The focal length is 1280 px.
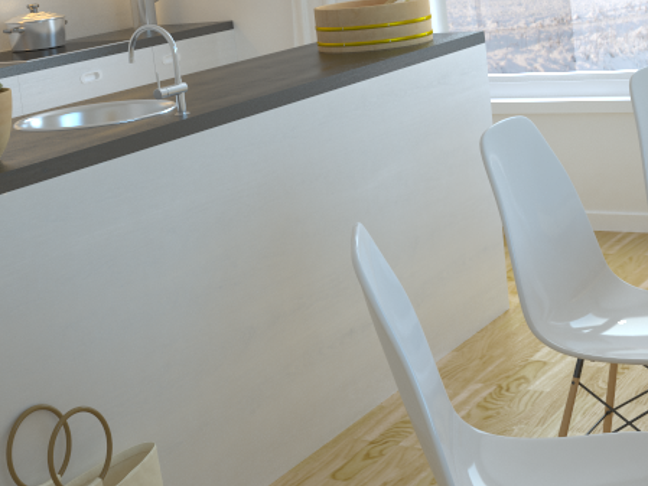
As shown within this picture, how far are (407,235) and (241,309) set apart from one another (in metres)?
0.83

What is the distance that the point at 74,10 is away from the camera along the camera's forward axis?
5.90 meters

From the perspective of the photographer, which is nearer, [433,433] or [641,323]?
[433,433]

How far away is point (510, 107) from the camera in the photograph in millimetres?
5267

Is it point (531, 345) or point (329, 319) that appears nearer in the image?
point (329, 319)

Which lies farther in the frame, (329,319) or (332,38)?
(332,38)

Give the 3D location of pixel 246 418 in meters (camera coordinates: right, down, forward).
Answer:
(-0.19, 0.42, 3.15)

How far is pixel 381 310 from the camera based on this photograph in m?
1.77

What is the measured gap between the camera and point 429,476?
3199 mm

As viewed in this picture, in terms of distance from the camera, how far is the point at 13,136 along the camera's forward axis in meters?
2.92

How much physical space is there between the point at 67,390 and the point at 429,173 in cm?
159

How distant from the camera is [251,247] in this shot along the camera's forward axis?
3.14 metres

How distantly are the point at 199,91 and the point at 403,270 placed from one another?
839 mm

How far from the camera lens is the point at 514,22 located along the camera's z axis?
17.4 feet

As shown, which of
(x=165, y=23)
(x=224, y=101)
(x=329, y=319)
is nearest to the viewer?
(x=224, y=101)

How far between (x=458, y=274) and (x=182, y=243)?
54.2 inches

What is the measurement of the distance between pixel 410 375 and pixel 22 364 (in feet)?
3.40

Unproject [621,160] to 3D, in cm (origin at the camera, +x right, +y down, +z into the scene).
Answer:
(119, -33, 512)

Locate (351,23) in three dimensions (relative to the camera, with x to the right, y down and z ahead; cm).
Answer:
(9, -68, 393)

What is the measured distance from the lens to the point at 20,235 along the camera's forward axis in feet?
8.18

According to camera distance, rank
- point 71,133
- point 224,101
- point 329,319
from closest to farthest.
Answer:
1. point 71,133
2. point 224,101
3. point 329,319

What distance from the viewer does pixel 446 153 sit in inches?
156

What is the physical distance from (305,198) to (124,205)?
0.69m
